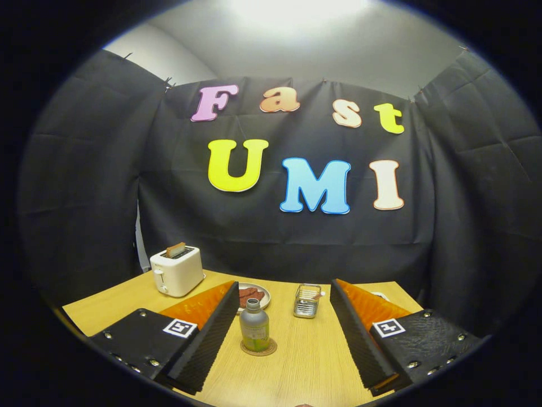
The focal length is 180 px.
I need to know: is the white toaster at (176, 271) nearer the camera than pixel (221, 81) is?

yes

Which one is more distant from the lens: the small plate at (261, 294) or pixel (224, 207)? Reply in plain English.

Of the small plate at (261, 294) and pixel (224, 207), the one farther from the camera is pixel (224, 207).

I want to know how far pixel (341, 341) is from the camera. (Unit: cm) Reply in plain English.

Measured from the camera, pixel (341, 341) is 31.3 centimeters away.

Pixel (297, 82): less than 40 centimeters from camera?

no

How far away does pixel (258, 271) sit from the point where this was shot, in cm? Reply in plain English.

Along the camera's viewing axis, pixel (258, 271) is 84.4 centimeters out.

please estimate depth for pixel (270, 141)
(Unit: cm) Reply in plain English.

The estimated depth of pixel (270, 141) from the camera is 88.7 centimeters.

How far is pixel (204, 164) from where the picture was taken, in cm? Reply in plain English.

Pixel (204, 164) appears at a camera distance of 94.8 centimeters.

